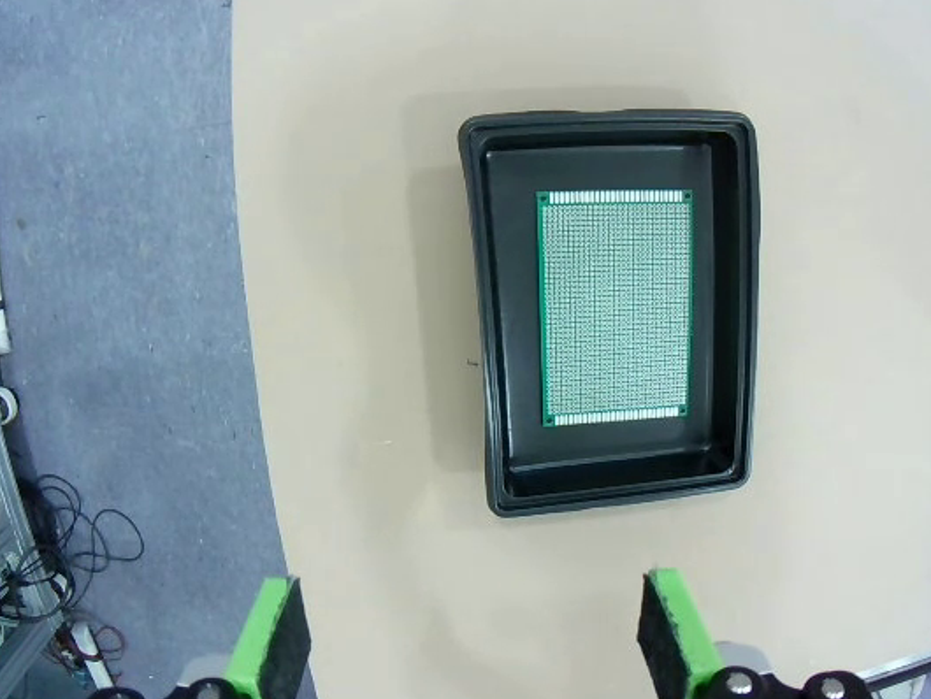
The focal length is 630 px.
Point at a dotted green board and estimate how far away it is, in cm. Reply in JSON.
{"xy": [615, 248], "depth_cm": 30.3}
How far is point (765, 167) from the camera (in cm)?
29.3
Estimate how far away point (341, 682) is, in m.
0.382
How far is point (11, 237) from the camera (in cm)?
109.9
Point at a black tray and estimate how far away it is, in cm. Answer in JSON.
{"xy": [520, 155], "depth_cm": 28.7}
